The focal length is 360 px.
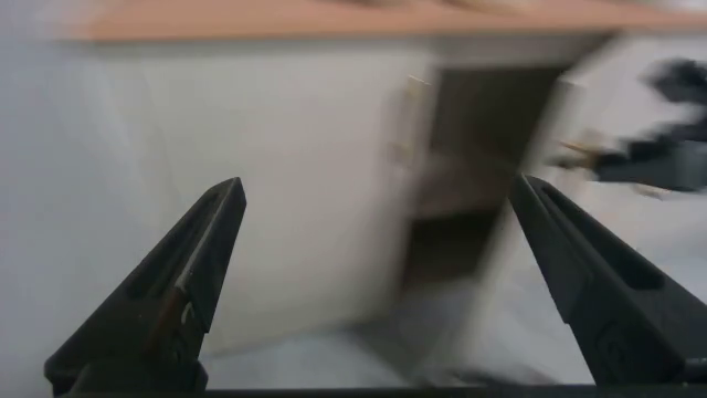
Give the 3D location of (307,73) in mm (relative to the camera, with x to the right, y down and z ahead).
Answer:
(-52, -154, 424)

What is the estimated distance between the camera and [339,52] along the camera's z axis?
418mm

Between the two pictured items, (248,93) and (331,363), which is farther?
(331,363)

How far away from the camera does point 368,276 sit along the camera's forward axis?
0.788 meters

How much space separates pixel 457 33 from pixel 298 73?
203 mm

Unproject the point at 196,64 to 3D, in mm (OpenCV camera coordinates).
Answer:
(-166, -149, 381)

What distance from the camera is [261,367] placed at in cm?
85.9

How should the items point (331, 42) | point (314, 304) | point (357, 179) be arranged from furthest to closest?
1. point (314, 304)
2. point (357, 179)
3. point (331, 42)

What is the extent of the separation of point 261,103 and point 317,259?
0.351 meters

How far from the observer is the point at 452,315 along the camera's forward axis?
1.024 m

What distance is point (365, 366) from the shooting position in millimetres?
891

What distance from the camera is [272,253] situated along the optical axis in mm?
647

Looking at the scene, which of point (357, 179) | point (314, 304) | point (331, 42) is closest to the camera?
point (331, 42)

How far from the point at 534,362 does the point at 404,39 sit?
900 mm

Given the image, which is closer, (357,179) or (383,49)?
(383,49)

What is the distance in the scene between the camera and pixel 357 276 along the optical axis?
30.52 inches

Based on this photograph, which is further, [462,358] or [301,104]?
[462,358]

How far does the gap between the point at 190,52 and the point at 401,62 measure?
9.61 inches

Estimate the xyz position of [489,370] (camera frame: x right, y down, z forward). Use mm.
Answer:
(352, 425, 909)

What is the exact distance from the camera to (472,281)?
3.198 ft

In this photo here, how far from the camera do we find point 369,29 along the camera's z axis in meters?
0.401

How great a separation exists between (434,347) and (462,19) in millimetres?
799

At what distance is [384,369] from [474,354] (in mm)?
247
